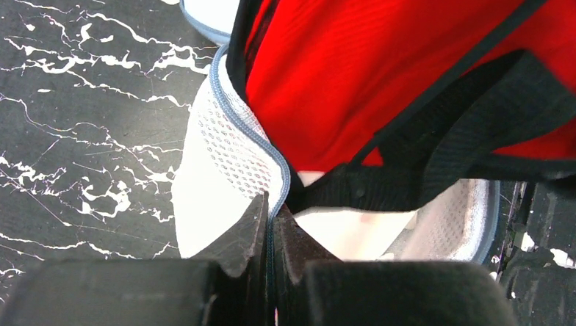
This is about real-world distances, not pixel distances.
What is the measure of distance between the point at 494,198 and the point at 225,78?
123mm

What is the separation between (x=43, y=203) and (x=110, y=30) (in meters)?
0.16

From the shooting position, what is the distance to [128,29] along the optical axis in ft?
0.89

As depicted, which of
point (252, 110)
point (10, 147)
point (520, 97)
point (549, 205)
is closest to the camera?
point (520, 97)

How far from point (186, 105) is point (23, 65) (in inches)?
5.71

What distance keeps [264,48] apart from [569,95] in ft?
0.28

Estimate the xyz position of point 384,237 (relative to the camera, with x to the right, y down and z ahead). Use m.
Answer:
(0.050, 0.039, 0.168)

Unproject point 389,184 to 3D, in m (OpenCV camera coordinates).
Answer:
(0.035, 0.007, 0.111)

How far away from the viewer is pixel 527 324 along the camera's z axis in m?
0.27

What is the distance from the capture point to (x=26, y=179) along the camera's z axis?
0.817 feet

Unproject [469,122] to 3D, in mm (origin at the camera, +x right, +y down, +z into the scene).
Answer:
(51, -11, 91)

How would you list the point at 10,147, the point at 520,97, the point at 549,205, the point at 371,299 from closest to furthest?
the point at 371,299 < the point at 520,97 < the point at 10,147 < the point at 549,205

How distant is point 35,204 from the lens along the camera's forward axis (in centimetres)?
24.7

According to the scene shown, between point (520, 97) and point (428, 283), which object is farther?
point (520, 97)

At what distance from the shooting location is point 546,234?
0.904 ft

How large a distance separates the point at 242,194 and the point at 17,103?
251 millimetres

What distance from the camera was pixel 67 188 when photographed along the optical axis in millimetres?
250

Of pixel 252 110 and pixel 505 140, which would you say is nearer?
pixel 505 140

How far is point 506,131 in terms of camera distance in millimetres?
93

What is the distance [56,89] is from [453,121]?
11.79 inches

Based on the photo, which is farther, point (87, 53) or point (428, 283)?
point (87, 53)

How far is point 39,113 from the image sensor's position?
25.6 centimetres

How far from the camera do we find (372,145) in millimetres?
106
